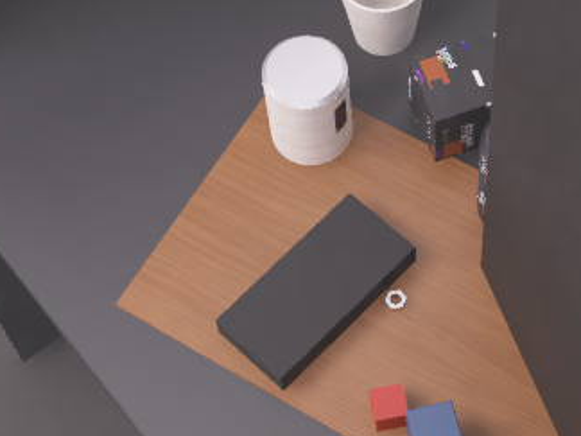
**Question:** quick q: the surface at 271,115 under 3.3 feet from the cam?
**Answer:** No.

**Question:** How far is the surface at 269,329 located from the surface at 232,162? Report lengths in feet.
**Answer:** 0.6 feet.

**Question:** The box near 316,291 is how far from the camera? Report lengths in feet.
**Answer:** 4.7 feet.

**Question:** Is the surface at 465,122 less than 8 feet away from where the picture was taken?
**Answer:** Yes.

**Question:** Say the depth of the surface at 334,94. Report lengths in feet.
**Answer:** 4.7 feet.

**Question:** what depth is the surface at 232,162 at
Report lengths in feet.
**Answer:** 5.0 feet.

